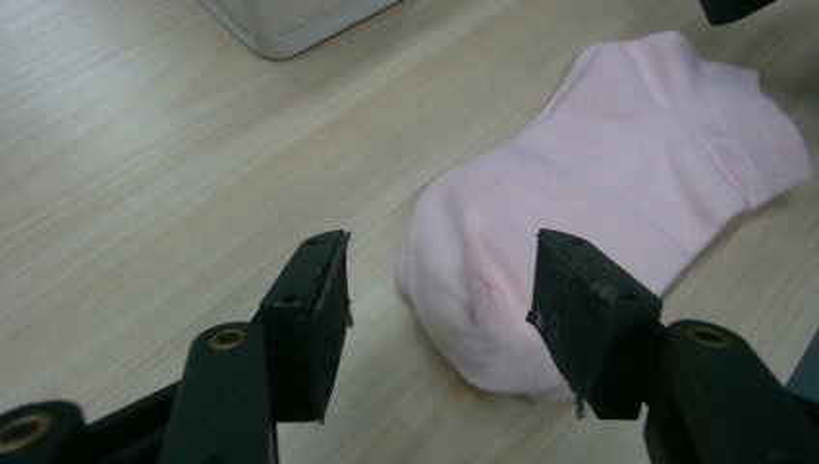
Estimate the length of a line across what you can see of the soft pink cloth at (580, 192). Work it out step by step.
Actual span ≈ 8.5 cm
Endpoints: (523, 129), (665, 287)
Span in pixels = √((665 − 523)² + (287 − 129)²) = 212 px
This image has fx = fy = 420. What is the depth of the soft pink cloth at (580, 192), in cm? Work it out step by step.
Distance = focal length × actual span / span in pixels = 420 × 8.5 / 212 = 16.8 cm
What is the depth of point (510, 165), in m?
0.174
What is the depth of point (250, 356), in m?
0.063
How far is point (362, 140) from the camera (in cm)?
18.1
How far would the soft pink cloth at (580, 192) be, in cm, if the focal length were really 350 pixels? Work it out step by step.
Distance = focal length × actual span / span in pixels = 350 × 8.5 / 212 = 14.0 cm
